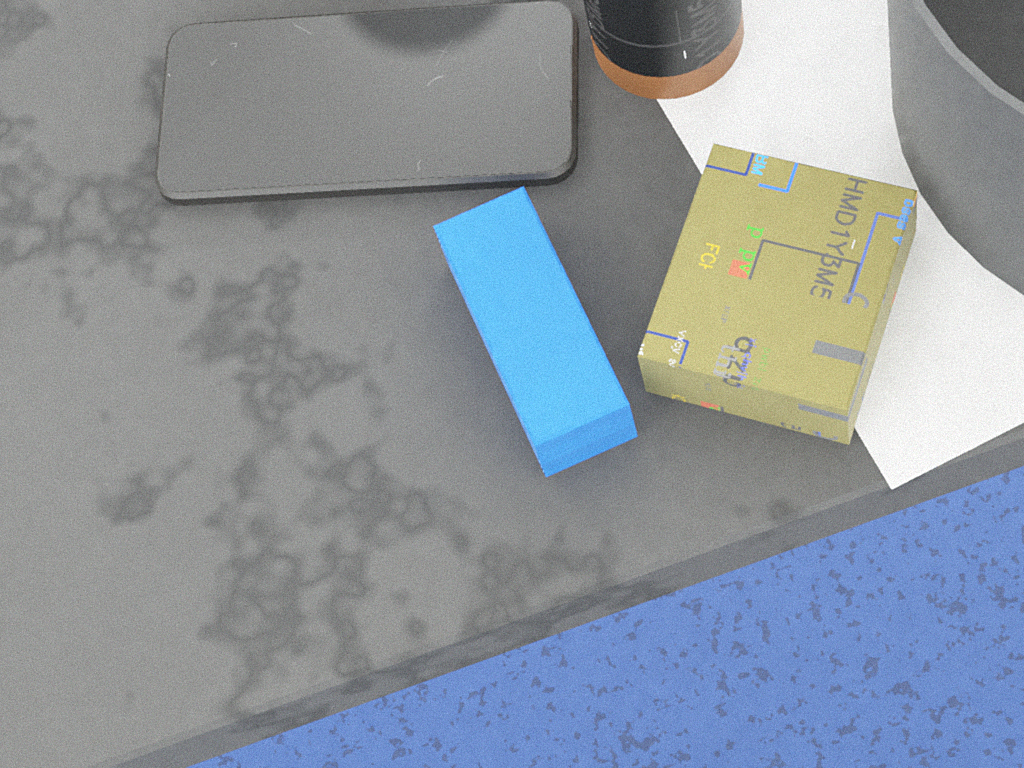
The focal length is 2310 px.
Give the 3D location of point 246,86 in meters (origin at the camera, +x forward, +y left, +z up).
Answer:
(0.818, 0.094, 0.105)

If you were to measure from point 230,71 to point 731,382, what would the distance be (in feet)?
0.74

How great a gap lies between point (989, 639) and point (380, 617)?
2.900 ft

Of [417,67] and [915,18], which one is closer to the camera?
[915,18]

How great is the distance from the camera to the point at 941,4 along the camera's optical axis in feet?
2.60

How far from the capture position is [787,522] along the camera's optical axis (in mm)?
734

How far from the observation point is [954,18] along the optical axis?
0.79 m

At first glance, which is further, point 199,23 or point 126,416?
point 199,23

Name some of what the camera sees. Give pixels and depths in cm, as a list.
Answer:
- phone [370,103]: 80.7 cm
- block [536,332]: 74.0 cm

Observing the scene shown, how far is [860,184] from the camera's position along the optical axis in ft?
2.44

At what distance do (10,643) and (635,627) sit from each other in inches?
34.10

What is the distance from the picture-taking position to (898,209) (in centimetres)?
73.7

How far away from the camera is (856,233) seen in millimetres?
736

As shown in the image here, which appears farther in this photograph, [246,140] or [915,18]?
[246,140]

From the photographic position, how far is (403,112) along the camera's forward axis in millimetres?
804

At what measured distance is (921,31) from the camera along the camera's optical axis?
67.3 centimetres

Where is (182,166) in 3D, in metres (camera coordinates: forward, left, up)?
(0.809, 0.115, 0.076)
